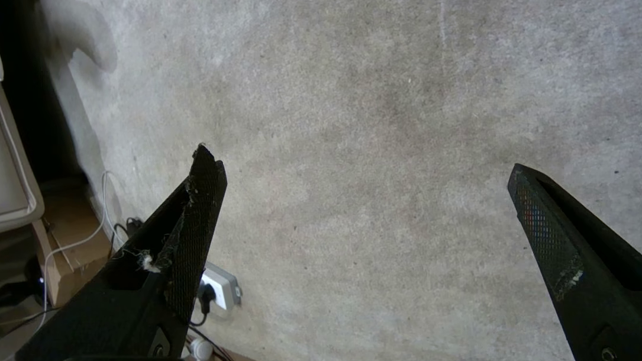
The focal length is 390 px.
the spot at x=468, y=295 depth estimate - 0.362 m
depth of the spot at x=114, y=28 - 0.679 m
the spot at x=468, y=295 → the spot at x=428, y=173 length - 0.125 m
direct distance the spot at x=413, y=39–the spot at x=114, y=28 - 0.575 m
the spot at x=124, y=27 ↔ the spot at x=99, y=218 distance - 0.660 m
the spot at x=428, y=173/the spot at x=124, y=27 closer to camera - the spot at x=428, y=173
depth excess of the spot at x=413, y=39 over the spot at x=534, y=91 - 0.052 m
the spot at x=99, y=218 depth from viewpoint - 1.117 m
